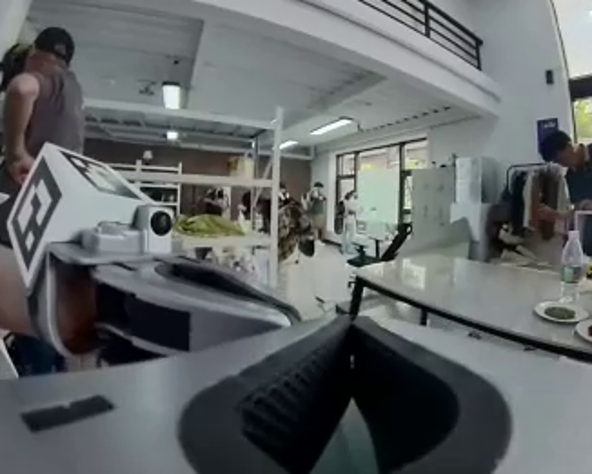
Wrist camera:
0.8 m: is the spot at (549, 17) farther than that from the camera? Answer: yes
quick q: the spot at (462, 224) under 6.8 m from the cam? Answer: yes
Judging from the image, how far is the spot at (373, 0) from the spot at (549, 17)? Round it. Answer: approx. 2.7 m
Camera-to-spot at (373, 0) range? Round it. Answer: approx. 2.3 m
Can you measure the spot at (402, 44) to the spot at (255, 104)? Round it. Answer: approx. 2.7 m
